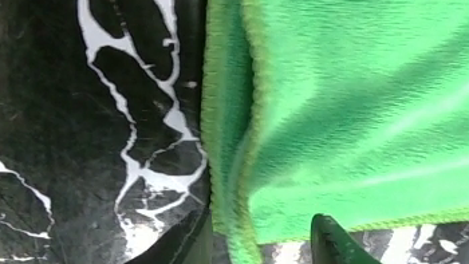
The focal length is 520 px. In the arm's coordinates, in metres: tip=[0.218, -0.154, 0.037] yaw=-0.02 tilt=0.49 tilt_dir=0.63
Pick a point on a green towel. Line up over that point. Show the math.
Green towel: pixel (450, 19)
Going straight down, the gripper lands at: (239, 192)
Offset right in the image ≈ 0.074 m
Offset up in the image ≈ 0.045 m
Image right, in the arm's axes = (cos(yaw), sin(yaw)) = (cos(-0.02), sin(-0.02)) = (1.000, -0.020)
Image up, in the arm's axes = (-sin(yaw), cos(yaw)) = (0.020, 1.000)
Move = offset right × image right + offset up × image up = 0.074 × (1.000, -0.020) + 0.045 × (0.020, 1.000) = (0.075, 0.044) m
Goal = tip + move = (0.218, -0.154) + (0.075, 0.044) = (0.293, -0.110) m
Distance to move = √(0.075² + 0.044²) = 0.087 m
Lined up to begin with (within 0.02 m)? 0.087 ≥ 0.02, so no
